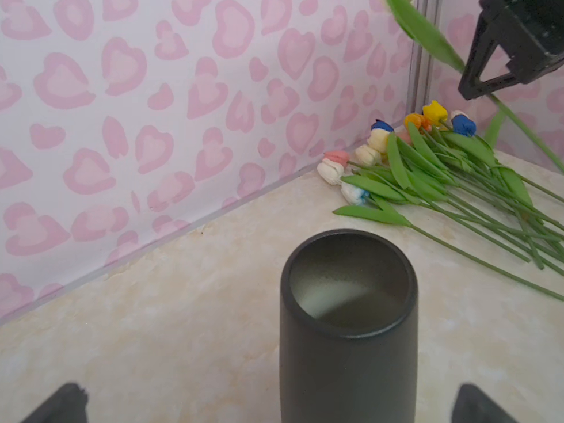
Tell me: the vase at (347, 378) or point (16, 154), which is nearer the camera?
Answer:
The vase at (347, 378)
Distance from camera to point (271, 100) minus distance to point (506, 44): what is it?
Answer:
33.4 centimetres
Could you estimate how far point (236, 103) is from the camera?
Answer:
57.5 centimetres
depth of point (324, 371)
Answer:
19.9 centimetres
